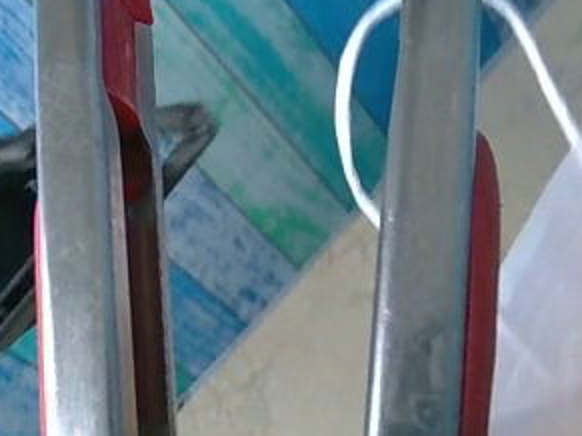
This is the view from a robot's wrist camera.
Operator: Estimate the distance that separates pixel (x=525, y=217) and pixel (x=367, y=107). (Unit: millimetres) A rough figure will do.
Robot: approx 226 mm
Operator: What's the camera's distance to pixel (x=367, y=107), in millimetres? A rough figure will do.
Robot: Somewhere near 804 mm.
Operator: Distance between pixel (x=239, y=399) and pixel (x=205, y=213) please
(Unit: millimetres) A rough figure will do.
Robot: Roughly 180 mm in a straight line.
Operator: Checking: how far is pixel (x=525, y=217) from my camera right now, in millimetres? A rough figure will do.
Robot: The depth is 642 mm.
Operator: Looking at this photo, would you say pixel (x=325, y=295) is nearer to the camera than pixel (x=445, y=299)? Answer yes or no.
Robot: no
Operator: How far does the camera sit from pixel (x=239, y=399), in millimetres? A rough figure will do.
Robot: Looks like 702 mm.
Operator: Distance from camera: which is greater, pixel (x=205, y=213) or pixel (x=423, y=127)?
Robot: It would be pixel (x=205, y=213).
